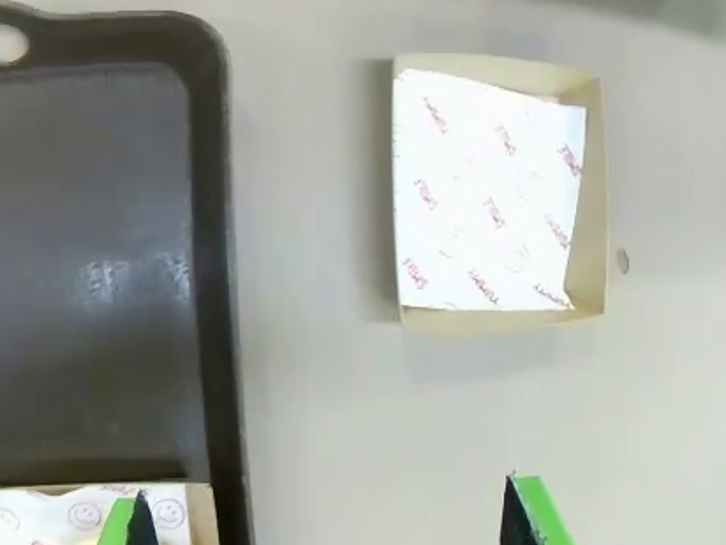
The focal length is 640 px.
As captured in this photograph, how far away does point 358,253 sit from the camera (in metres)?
0.341

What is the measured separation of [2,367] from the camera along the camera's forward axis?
28.5 centimetres

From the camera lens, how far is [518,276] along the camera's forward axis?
0.371 metres

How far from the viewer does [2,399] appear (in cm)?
28.5

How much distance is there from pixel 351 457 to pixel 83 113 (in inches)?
9.23

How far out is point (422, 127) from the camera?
347 mm

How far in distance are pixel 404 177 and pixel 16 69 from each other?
214mm

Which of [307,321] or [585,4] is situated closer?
[307,321]

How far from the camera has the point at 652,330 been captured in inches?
16.09

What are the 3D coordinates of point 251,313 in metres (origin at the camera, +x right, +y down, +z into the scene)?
(-0.058, 0.021, 0.326)

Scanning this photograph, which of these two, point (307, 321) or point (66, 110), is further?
point (307, 321)

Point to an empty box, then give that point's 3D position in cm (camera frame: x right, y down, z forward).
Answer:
(494, 187), at (7.6, -4.9, 36.3)

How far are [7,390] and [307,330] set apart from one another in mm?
162

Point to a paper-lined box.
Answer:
[11, 524]

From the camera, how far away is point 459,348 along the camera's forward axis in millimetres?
362

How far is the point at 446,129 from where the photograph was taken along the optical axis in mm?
351

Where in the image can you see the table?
(344, 401)

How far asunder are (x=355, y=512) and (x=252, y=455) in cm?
7.1

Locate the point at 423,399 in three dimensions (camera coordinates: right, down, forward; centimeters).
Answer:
(3.5, 7.2, 35.9)

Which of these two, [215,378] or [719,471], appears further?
[719,471]
